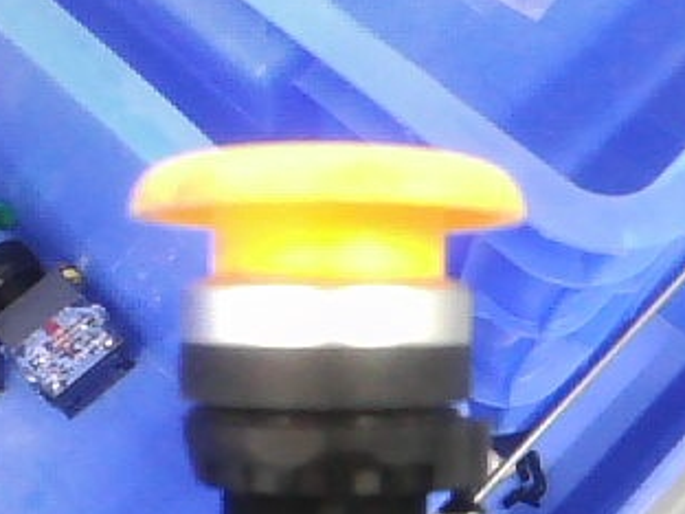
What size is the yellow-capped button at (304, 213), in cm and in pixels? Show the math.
True span ≈ 3.7 cm
Edge pixels: (132, 213), (523, 213)
Apparent span = 523 - 132 = 391 px
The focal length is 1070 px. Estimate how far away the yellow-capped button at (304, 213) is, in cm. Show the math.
Depth = focal length × true span / apparent span = 1070 × 3.7 / 391 = 10.1 cm
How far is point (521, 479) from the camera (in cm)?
97.2
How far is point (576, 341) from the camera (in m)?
0.372
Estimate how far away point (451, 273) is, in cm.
32.1
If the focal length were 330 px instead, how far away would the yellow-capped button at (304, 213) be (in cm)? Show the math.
Depth = focal length × true span / apparent span = 330 × 3.7 / 391 = 3.1 cm
